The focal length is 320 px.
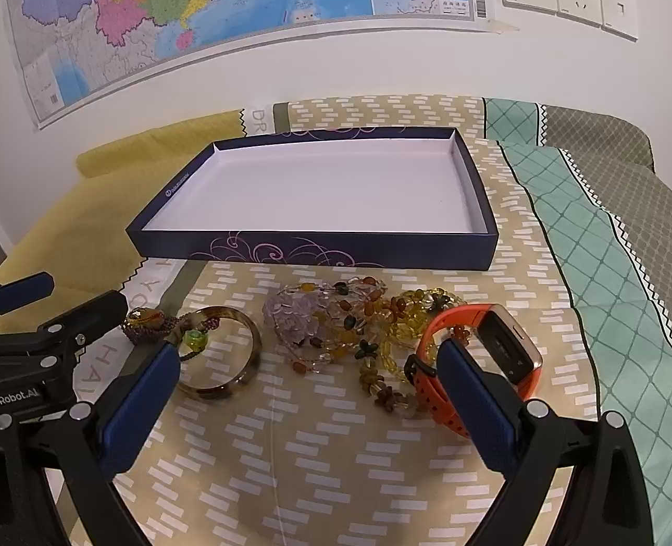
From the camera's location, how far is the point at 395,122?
0.39 metres

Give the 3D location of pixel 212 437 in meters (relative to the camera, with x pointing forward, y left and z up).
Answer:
(0.144, 0.063, -0.088)

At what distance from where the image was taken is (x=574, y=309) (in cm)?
16.6

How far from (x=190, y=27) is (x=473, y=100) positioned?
1.376 ft

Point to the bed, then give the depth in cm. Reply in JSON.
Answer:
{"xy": [305, 464], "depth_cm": 13.2}

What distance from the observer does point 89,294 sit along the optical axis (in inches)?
9.07

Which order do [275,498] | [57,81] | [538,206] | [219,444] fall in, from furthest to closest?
1. [57,81]
2. [538,206]
3. [219,444]
4. [275,498]

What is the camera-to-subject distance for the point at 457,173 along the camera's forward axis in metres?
0.29

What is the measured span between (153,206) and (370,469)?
28.9cm

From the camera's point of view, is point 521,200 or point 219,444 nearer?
point 219,444

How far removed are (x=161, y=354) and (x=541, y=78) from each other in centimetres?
51.2

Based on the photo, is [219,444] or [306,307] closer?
[219,444]

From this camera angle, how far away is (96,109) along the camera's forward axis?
1.417 ft

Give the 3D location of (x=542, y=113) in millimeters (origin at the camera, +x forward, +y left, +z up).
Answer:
(337, -294, 212)

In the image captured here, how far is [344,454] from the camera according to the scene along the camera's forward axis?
13.5cm

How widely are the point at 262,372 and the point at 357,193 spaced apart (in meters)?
0.18

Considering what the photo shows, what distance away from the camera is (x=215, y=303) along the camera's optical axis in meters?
0.21

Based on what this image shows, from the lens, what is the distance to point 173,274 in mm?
240
